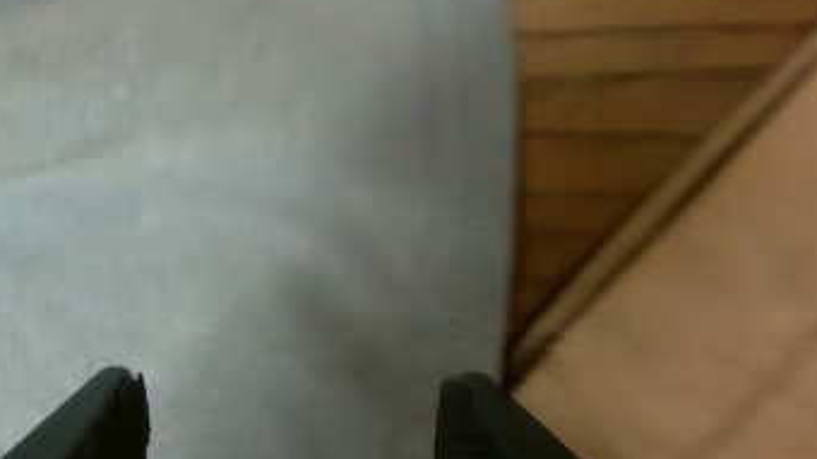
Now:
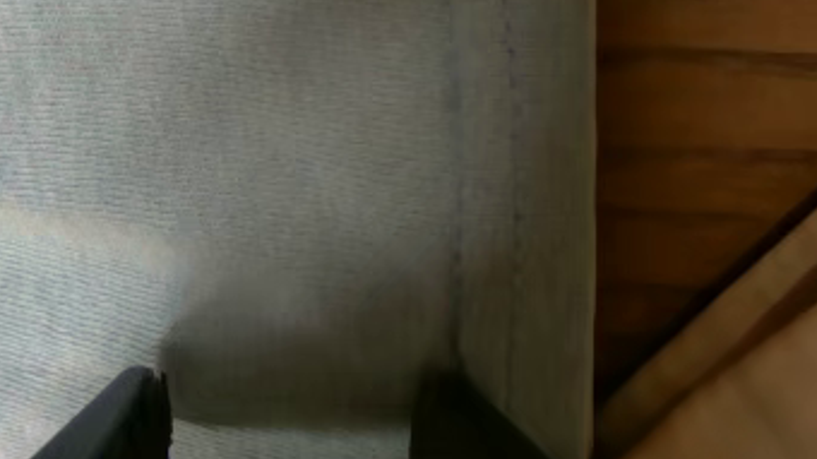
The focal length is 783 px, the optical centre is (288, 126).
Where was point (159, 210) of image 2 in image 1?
[234, 235]
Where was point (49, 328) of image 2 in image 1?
[158, 318]
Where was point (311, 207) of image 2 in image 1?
[331, 231]
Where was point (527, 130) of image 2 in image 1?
[462, 181]
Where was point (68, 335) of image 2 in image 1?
[170, 322]
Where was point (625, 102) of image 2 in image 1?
[520, 162]
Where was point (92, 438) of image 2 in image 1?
on the gripper
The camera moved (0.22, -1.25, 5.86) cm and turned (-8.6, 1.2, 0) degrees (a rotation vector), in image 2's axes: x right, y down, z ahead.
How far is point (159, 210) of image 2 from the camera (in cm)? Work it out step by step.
Match in image 1: (234, 235)
Lens distortion: small
Corrected for the turn = (234, 235) rotated by (8.6, -1.2, 0) degrees = (218, 117)
Shift in y = 117 - 210 = -93 px
Pixels from centre = 117 - 126 = -9 px
Depth = (focal length * move down - pixels from centre * move ahead) / shift = (783 * (-1.25) - (-9) * 5.86) / (-93) = (-978.75 - (-52.74)) / (-93) = -926.01 / (-93) = 10.0 cm
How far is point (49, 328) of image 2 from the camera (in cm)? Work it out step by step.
Match in image 1: (158, 318)
Lens distortion: small
Corrected for the turn = (158, 318) rotated by (8.6, -1.2, 0) degrees = (145, 197)
Shift in y = 197 - 328 = -131 px
Pixels from centre = 197 - 126 = 71 px
Depth = (focal length * move down - pixels from centre * move ahead) / shift = (783 * (-1.25) - 71 * 5.86) / (-131) = (-978.75 - 416.06) / (-131) = -1394.81 / (-131) = 10.6 cm
